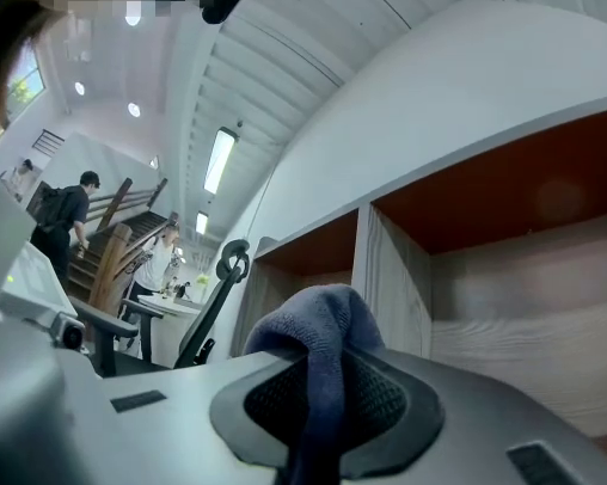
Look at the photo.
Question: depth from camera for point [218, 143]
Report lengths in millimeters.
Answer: 1706 millimeters

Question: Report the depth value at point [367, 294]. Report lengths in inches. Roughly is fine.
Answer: 5 inches

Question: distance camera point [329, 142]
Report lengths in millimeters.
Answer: 762 millimeters

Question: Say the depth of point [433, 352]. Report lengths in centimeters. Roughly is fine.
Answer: 15 centimeters

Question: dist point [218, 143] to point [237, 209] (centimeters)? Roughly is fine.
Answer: 167 centimeters

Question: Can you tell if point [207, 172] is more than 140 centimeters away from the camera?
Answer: yes

